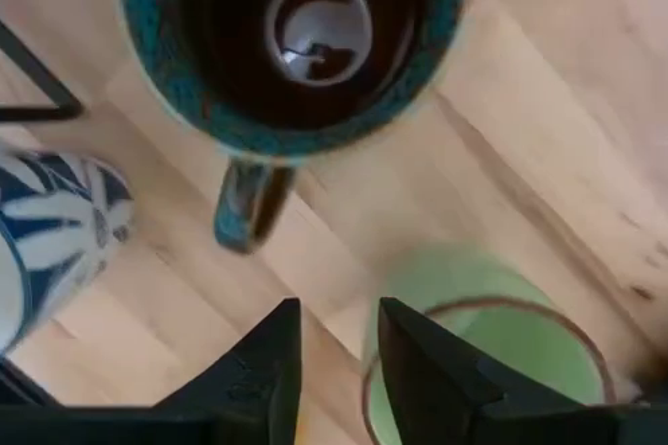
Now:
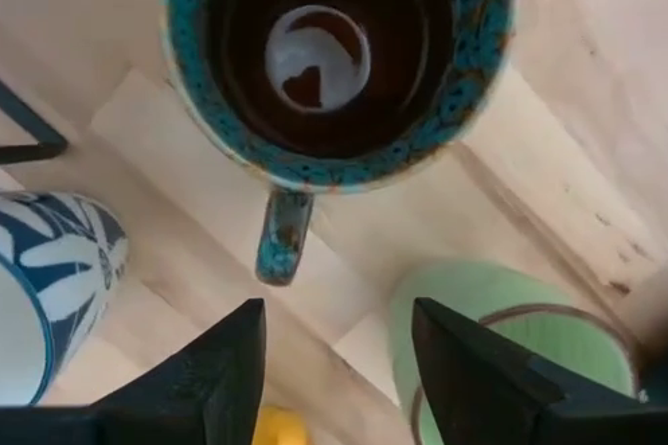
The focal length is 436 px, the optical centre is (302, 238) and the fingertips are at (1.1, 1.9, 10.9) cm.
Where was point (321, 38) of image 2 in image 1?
[327, 10]
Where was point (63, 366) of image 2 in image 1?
[45, 313]
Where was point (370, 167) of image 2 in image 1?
[320, 139]
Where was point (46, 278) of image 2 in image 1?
[27, 231]
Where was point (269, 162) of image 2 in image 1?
[221, 131]
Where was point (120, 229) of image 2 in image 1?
[126, 192]
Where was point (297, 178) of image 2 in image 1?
[244, 147]
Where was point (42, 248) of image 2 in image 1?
[29, 203]
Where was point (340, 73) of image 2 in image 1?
[344, 46]
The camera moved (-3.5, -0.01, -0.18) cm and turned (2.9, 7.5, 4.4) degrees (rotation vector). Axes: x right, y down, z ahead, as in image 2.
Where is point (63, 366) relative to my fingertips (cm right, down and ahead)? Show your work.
Match in image 1: (45, 313)
Lens distortion: small
Corrected for the turn = (45, 313) rotated by (-2.9, -7.5, -4.4) degrees = (-34, 368)
Parallax in x = -34 − 63 = -97 px
Pixels from centre = -34 − 302 = -336 px
Depth = (focal length × move right − pixels from centre × move ahead) ÷ parallax = (436 × (-3.5) − (-336) × (-0.18)) ÷ (-97) = (-1526 − 60.48) ÷ (-97) = -1586.48 ÷ (-97) = 16.4 cm
Right of the camera = (x − centre x) × depth ÷ focal length = (63 − 302) × 16.4 ÷ 436 = -9.0 cm
Down from the camera = (y − centre y) × depth ÷ focal length = (366 − 238) × 16.4 ÷ 436 = 4.8 cm
Offset = (right, down, depth) − fingertips = (-9.0, 4.8, 16.4) − (1.1, 1.9, 10.9) = (-10.1, 2.9, 5.5) cm
Is that point where the fingertips would close? no
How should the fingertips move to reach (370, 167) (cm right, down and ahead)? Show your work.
Match in image 1: (320, 139)
Lens distortion: small
Corrected for the turn = (320, 139) rotated by (-2.9, -7.5, -4.4) degrees = (256, 163)
Parallax in x = 256 − 370 = -114 px
Pixels from centre = 256 − 302 = -46 px
Depth = (focal length × move right − pixels from centre × move ahead) ÷ parallax = (436 × (-3.5) − (-46) × (-0.18)) ÷ (-114) = (-1526 − 8.28) ÷ (-114) = -1534.28 ÷ (-114) = 13.5 cm
Right of the camera = (x − centre x) × depth ÷ focal length = (370 − 302) × 13.5 ÷ 436 = 2.1 cm
Down from the camera = (y − centre y) × depth ÷ focal length = (167 − 238) × 13.5 ÷ 436 = -2.2 cm
Offset = (right, down, depth) − fingertips = (2.1, -2.2, 13.5) − (1.1, 1.9, 10.9) = (1.0, -4.1, 2.6) cm
Is that point where the fingertips would close? no
